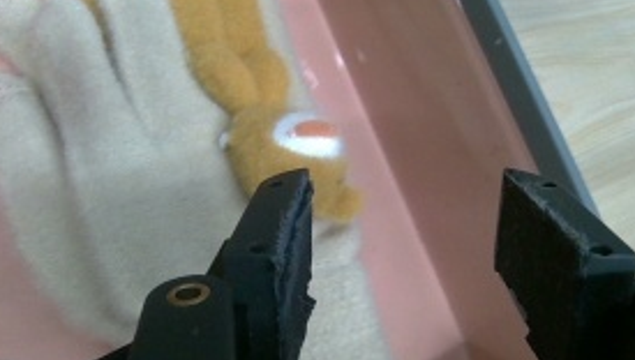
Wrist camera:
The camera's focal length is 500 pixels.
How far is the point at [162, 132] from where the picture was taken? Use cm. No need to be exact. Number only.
16
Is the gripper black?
Yes, the gripper's jaws are black.
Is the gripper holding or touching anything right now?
Nothing appears to be gripped.
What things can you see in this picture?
I can see a fuzzy orange-brown animal shape on cream fabric, a pink tray-like surface with a grey edge, a pale wood-grain surface and two black gripper jaws.
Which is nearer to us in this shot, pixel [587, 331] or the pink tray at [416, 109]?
pixel [587, 331]
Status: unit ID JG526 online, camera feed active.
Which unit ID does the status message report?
JG526
